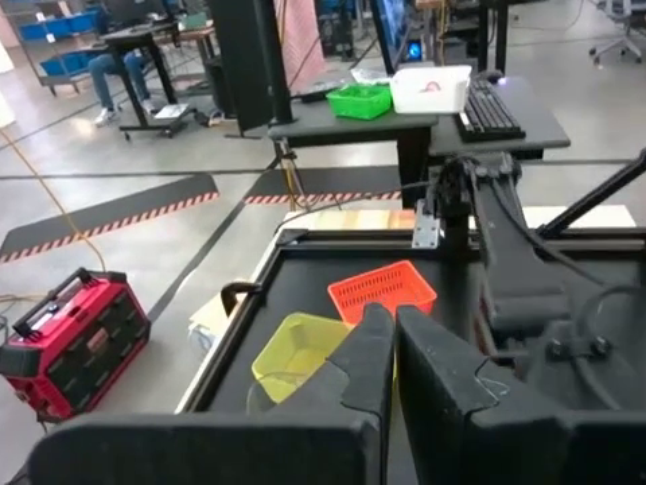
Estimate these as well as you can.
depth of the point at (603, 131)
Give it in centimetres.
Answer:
305.6
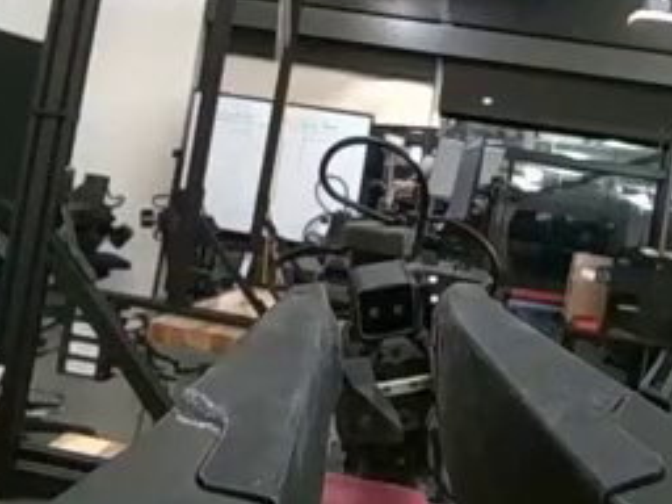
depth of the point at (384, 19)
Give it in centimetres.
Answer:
467.6
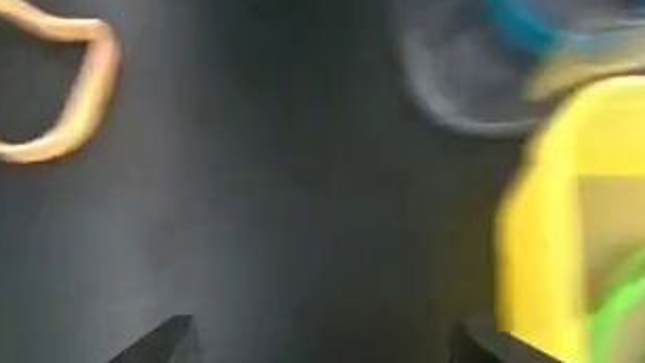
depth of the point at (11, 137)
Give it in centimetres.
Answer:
23.6
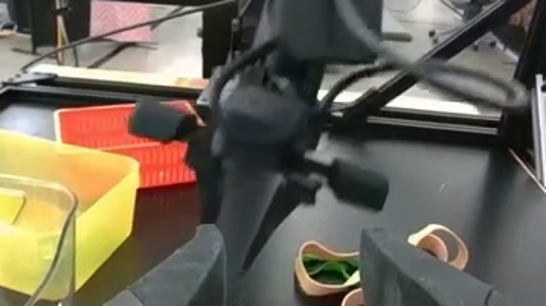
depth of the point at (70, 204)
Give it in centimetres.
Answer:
29.2
